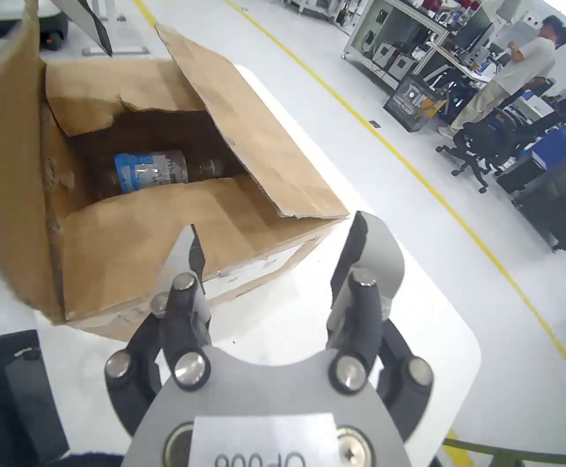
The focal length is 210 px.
Farther one, the spot at pixel 450,144 or the box located at 145,248?
The spot at pixel 450,144.
Farther one, the spot at pixel 469,36 or the spot at pixel 81,436?
The spot at pixel 469,36.
Farther one, the spot at pixel 411,193 or the spot at pixel 434,162?
The spot at pixel 434,162.
